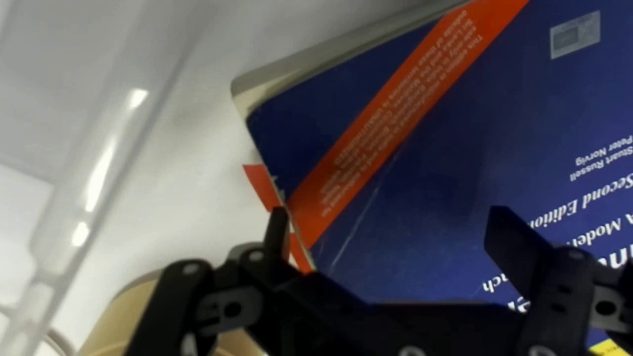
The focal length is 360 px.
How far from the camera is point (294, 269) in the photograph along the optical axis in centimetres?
10.8

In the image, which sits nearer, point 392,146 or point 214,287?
point 214,287

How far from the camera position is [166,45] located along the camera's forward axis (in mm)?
161

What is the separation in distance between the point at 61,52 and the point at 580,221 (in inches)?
10.27

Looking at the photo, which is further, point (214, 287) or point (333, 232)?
point (333, 232)

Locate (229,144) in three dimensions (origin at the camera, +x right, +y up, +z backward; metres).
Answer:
(-0.046, 0.018, -0.186)

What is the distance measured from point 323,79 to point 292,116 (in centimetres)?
2.0

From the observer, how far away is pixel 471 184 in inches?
6.91

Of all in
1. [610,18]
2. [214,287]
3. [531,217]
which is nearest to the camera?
[214,287]

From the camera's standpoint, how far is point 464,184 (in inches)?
6.89

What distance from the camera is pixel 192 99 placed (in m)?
0.173

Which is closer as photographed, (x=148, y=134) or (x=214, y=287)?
(x=214, y=287)

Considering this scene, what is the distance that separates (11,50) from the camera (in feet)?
0.493

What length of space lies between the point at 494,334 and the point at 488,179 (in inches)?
4.20

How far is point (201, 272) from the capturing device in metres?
0.105

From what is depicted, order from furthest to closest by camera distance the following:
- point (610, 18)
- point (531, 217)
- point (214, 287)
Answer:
point (531, 217) > point (610, 18) > point (214, 287)

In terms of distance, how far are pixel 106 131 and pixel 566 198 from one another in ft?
0.752

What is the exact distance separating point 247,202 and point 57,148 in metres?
0.092

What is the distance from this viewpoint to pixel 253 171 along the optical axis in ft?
0.627

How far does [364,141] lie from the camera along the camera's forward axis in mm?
160

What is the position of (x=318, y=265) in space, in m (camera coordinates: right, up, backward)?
(0.000, -0.042, -0.175)

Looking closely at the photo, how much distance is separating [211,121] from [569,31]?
0.551 feet

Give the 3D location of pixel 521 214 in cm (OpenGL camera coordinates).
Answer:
(10.3, -1.8, -18.5)
